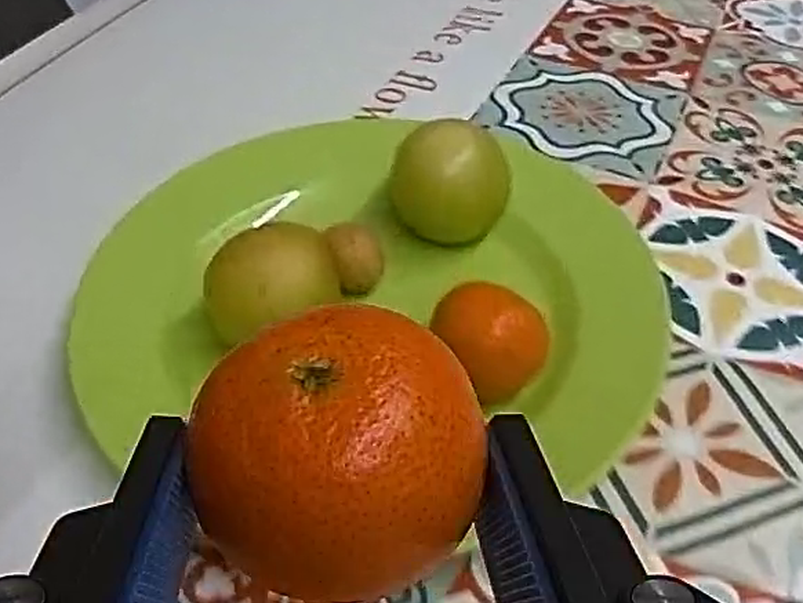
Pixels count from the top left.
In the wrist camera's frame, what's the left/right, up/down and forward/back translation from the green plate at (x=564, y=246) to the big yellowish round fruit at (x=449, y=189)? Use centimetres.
4.7 cm left, then 2.2 cm up, then 0.3 cm back
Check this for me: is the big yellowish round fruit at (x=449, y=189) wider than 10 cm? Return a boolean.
false
